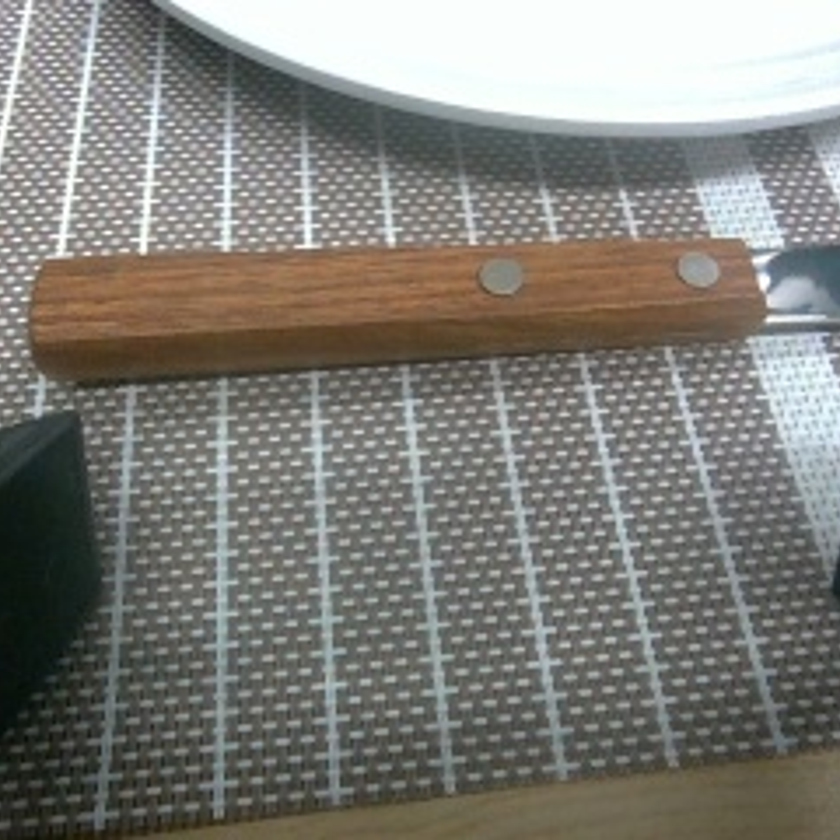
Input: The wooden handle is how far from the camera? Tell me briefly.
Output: The range from the camera to the wooden handle is 9.8 centimeters.
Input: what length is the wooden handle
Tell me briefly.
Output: The estimated length of the wooden handle is 9.7 centimeters.
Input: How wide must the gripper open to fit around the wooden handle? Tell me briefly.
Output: The estimated width of the wooden handle is 1.4 centimeters.
